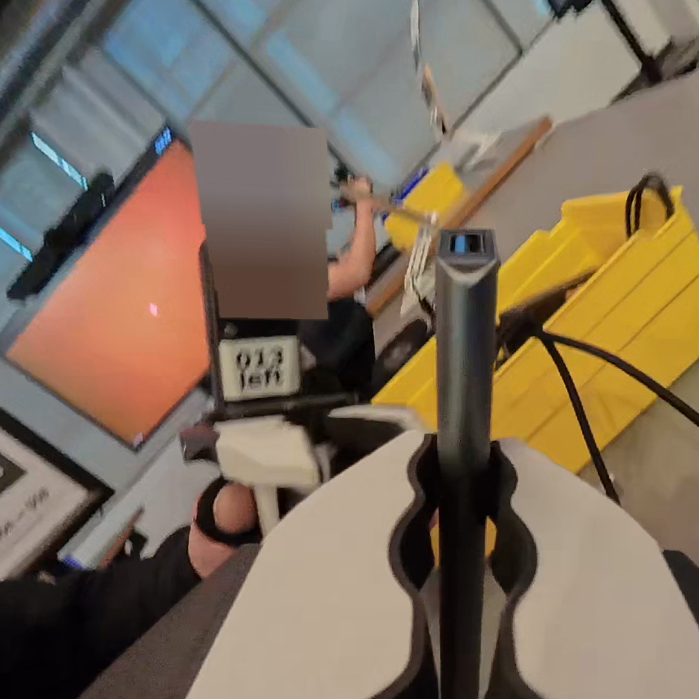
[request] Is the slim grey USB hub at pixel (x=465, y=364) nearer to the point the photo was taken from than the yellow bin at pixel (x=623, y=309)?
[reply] yes
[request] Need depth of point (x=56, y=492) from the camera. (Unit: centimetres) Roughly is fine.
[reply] The depth is 83 centimetres.
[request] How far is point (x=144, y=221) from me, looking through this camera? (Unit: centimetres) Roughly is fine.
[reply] The depth is 390 centimetres.
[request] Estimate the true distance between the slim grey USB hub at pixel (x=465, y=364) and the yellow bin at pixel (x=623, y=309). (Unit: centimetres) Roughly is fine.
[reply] Around 32 centimetres, point to point.
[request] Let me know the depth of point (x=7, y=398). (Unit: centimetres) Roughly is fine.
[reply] 540 centimetres.
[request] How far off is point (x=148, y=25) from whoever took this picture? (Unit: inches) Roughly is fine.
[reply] I'd estimate 201 inches.
